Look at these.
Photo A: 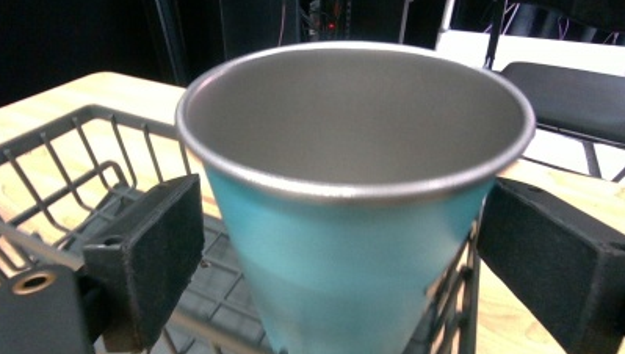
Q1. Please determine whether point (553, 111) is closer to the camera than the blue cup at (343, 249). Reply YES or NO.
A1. NO

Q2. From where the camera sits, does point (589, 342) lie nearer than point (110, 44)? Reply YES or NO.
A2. YES

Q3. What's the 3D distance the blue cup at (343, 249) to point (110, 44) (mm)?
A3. 1499

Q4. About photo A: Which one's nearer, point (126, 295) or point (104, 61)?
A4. point (126, 295)

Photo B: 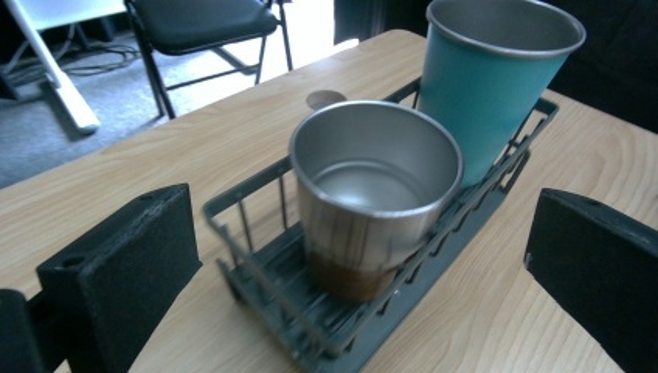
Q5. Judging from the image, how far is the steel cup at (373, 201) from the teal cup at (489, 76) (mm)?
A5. 91

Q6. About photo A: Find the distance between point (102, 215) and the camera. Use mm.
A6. 221

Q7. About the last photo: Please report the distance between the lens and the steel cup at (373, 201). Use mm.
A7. 198

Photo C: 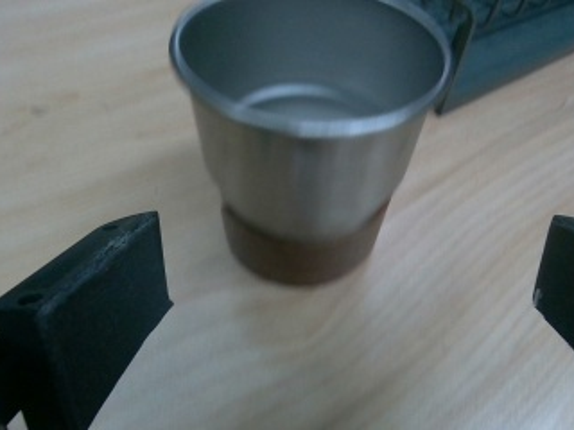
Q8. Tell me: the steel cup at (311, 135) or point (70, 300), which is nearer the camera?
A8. point (70, 300)

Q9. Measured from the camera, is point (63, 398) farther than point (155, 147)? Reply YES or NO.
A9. NO

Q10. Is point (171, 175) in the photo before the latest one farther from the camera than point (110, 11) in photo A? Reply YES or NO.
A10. NO

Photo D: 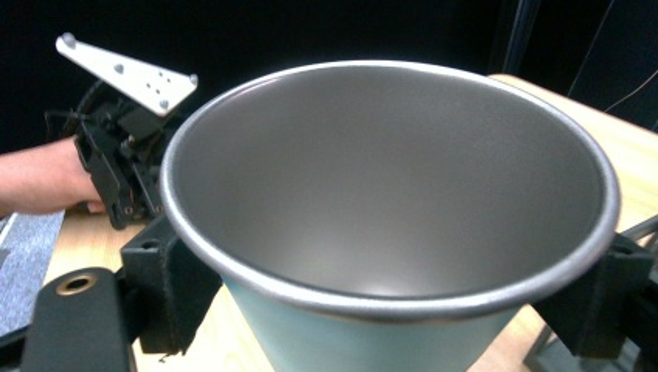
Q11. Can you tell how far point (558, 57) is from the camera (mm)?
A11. 1185

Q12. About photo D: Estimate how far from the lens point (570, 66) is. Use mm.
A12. 1155

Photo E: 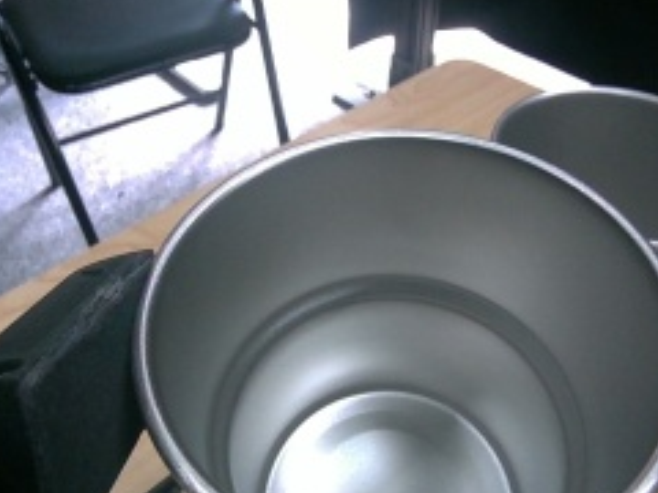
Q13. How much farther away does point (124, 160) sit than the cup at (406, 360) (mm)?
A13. 1308

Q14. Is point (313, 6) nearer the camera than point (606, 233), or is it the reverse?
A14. point (606, 233)

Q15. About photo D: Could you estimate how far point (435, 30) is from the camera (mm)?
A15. 1202

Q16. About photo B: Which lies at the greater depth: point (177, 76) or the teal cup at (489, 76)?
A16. point (177, 76)

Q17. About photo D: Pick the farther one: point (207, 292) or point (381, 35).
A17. point (381, 35)

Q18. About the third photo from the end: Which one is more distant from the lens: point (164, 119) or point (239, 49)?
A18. point (164, 119)

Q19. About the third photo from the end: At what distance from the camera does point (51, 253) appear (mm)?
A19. 166

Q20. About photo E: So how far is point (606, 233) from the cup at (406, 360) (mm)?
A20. 58

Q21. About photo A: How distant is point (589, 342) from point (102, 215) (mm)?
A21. 247

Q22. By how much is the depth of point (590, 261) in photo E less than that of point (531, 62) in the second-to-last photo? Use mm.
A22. 1179

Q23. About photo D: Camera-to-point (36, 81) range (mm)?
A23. 661

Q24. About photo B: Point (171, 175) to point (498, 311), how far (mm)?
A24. 298

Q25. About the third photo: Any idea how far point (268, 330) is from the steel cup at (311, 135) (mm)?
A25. 82

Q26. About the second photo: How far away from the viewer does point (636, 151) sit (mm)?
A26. 371

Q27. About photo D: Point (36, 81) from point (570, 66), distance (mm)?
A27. 1509

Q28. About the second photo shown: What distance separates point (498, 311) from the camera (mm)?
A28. 239

